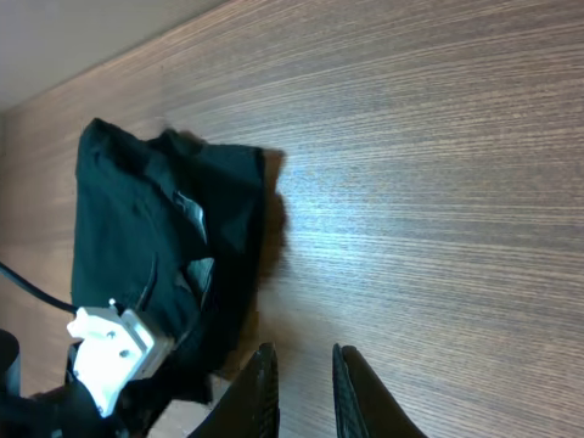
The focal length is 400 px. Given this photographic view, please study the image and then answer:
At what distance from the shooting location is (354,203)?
0.984 ft

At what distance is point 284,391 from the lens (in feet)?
1.109

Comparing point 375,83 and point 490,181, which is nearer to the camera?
point 490,181

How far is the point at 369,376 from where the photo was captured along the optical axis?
0.241ft

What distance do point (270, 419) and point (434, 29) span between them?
10.64 inches

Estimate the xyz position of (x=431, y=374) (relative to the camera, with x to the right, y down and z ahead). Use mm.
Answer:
(93, 103, 258)

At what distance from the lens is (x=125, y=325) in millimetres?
293

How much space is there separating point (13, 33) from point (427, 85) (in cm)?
49.9

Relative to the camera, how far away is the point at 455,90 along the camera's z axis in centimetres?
25.3

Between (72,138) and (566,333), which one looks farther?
(72,138)

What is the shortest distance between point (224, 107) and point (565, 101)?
29.3 centimetres

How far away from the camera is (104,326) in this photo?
0.960 feet

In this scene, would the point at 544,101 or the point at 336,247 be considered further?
the point at 336,247

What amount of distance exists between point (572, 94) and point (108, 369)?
35.1 centimetres

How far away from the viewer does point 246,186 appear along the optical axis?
35.4 cm

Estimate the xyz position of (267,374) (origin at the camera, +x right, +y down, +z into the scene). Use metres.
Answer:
(-0.005, 0.029, 0.075)

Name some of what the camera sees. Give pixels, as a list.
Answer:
- shorts (161, 231)

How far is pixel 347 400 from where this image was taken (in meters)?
0.070
